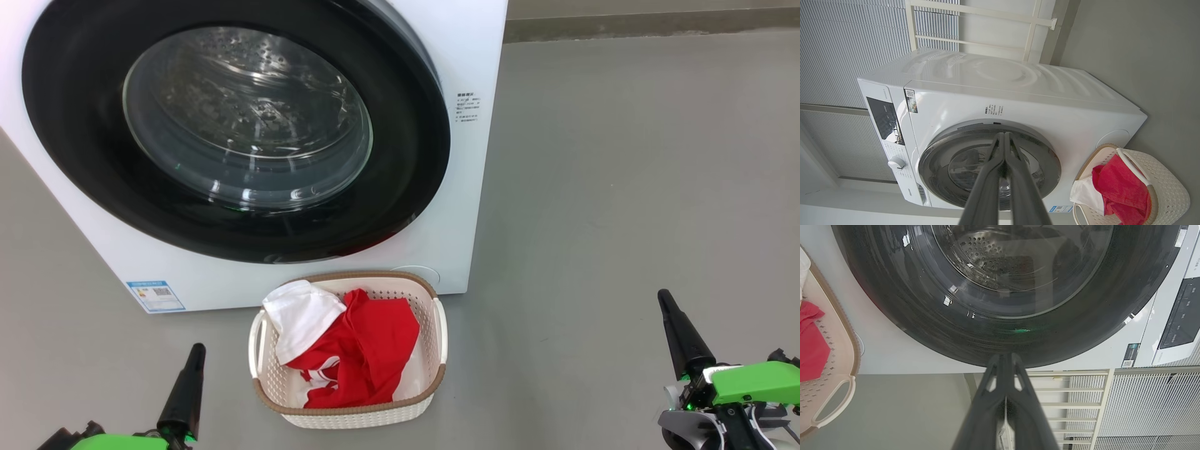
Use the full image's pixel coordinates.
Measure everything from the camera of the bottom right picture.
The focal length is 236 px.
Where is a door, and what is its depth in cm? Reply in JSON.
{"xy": [889, 298], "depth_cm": 40.1}
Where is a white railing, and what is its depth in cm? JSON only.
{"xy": [1081, 404], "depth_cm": 209.6}
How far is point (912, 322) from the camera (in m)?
0.428
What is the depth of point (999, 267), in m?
0.435
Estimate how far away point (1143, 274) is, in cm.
35.0
